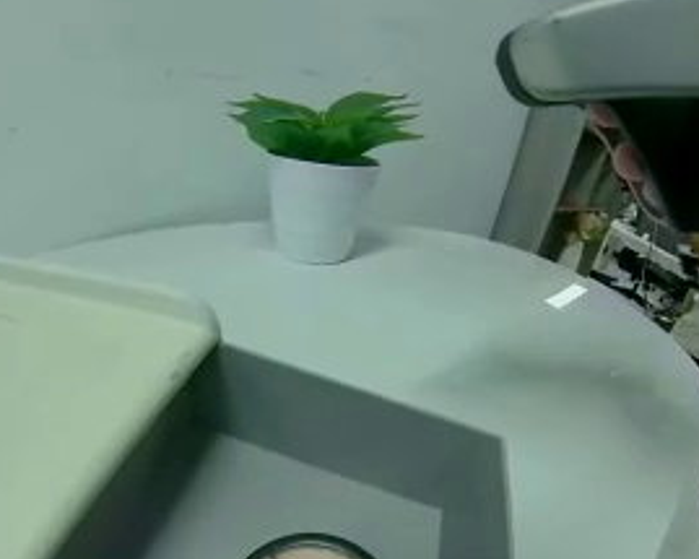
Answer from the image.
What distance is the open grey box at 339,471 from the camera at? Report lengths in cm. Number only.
17.0
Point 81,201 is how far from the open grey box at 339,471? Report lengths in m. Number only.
0.392
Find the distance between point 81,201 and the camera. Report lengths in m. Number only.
0.377
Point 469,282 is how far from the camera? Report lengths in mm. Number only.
452
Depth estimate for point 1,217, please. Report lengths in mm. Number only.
318
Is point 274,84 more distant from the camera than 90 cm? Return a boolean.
False
